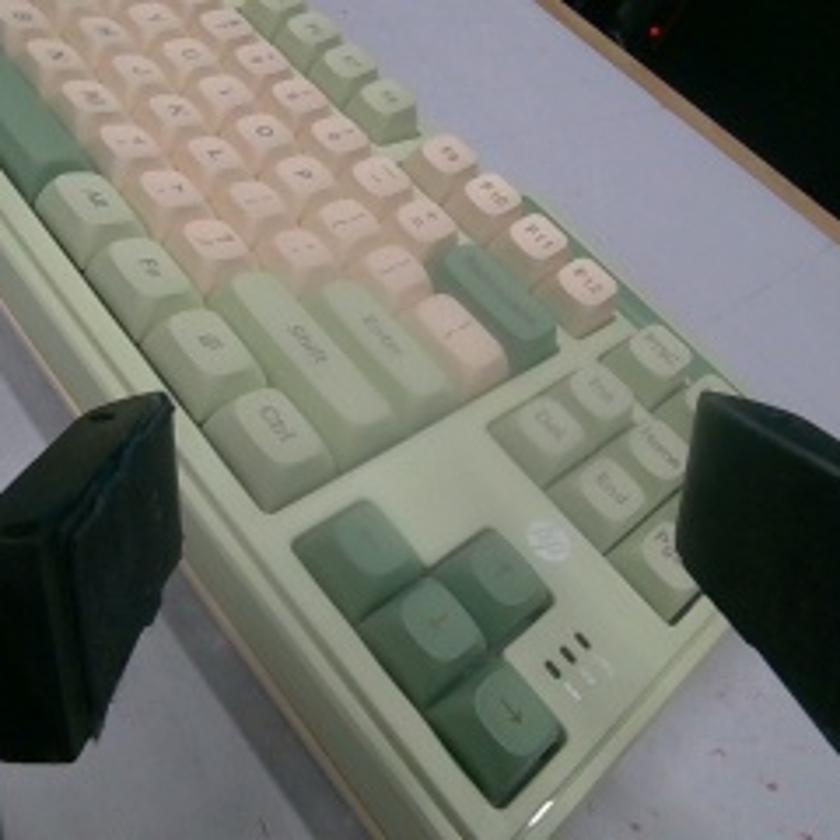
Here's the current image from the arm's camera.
<question>Ignore everything else; how wide is the Ctrl at (264,439), in inches?</question>
<answer>0.7</answer>
